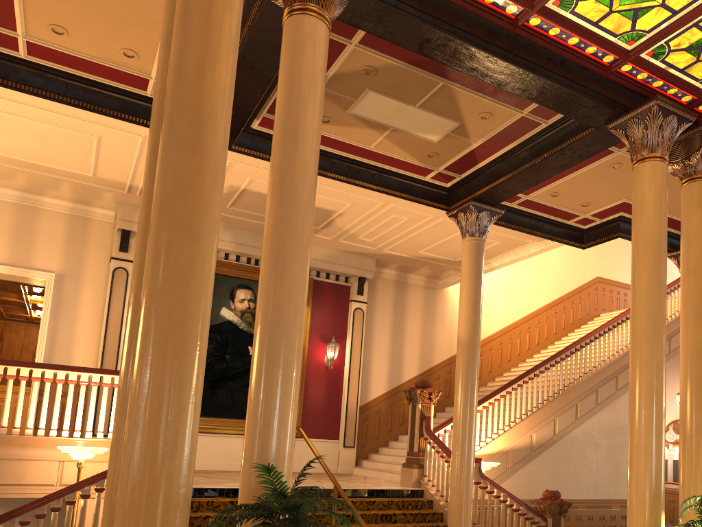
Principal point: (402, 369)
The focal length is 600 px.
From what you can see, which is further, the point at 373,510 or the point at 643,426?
the point at 373,510

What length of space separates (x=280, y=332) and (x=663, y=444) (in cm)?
408

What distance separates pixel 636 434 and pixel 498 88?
160 inches

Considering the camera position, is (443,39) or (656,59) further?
(656,59)

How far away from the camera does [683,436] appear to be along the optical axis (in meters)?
6.48

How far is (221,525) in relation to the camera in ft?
10.3

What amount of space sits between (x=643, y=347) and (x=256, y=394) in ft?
13.2

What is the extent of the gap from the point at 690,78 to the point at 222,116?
5.31 metres

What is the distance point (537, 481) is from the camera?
1110 cm

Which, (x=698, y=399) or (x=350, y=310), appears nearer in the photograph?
(x=698, y=399)

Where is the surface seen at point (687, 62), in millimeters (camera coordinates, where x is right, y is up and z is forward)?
(2884, 3096, 6016)

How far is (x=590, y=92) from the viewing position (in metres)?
6.21

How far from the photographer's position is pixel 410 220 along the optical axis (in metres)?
11.0

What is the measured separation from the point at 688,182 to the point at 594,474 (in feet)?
21.7

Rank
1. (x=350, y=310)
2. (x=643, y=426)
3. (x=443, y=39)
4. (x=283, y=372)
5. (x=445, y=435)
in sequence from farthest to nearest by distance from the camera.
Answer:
(x=350, y=310) → (x=445, y=435) → (x=643, y=426) → (x=443, y=39) → (x=283, y=372)

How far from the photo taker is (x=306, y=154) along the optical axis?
169 inches

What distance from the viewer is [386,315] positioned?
46.3 ft

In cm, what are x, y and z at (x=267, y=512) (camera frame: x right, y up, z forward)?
(-72, -79, 333)

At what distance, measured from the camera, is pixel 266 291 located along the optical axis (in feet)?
13.6

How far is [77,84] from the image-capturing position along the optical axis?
6851 mm

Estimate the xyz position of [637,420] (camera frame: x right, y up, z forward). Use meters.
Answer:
(2.43, -0.52, 6.03)

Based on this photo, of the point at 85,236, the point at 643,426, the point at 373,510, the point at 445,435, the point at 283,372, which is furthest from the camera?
the point at 85,236

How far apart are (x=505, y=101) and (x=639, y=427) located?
13.1ft
